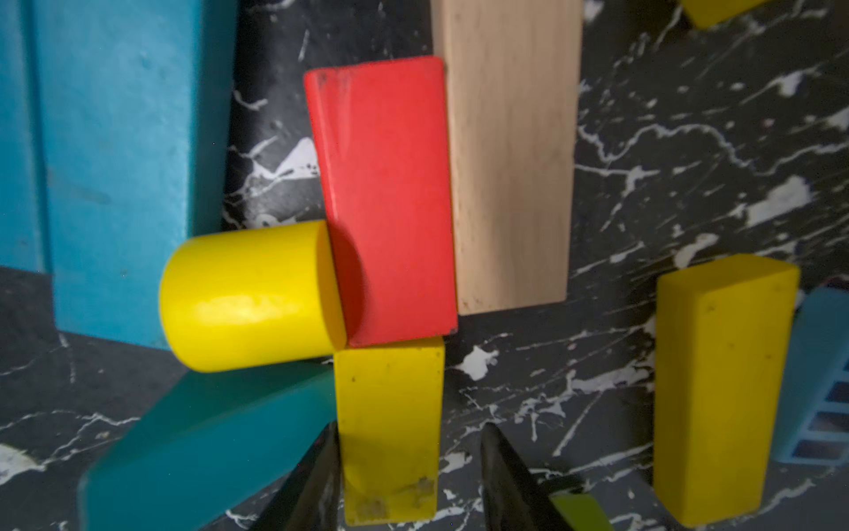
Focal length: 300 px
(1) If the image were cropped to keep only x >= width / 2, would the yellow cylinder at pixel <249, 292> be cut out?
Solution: yes
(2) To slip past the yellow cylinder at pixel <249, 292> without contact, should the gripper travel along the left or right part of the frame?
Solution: right
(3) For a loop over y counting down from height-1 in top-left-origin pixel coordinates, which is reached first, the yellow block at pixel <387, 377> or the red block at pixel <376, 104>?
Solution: the yellow block
